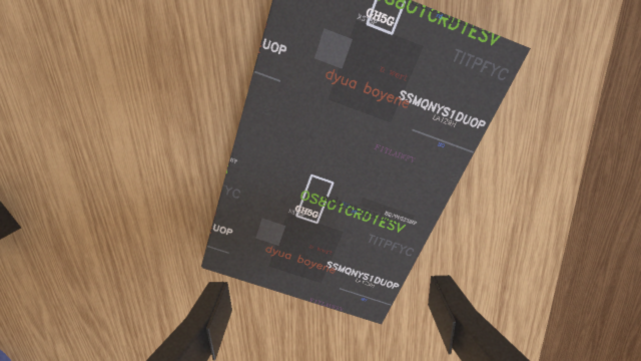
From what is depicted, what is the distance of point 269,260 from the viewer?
0.781 ft

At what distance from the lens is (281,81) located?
0.640ft

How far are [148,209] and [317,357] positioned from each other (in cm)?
18.9

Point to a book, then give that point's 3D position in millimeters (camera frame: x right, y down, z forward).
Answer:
(353, 146), at (20, -21, 207)

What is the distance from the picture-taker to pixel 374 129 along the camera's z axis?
203 mm

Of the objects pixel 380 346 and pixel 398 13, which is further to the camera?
pixel 380 346

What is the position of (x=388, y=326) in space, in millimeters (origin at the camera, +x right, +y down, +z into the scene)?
(56, 121, 280)

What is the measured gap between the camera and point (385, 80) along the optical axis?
0.193 meters

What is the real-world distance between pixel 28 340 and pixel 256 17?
0.343 metres

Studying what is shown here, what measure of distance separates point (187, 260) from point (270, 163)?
0.379 ft

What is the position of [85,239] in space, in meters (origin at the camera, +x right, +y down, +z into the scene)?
(-0.183, 0.046, 0.262)

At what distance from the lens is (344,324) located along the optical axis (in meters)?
0.281

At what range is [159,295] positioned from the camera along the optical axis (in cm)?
27.8

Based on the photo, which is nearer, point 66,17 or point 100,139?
point 66,17

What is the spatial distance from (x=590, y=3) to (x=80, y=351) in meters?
0.464

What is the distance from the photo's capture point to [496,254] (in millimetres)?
252

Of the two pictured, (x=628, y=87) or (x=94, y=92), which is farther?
(x=628, y=87)

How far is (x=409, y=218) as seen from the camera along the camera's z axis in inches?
8.75
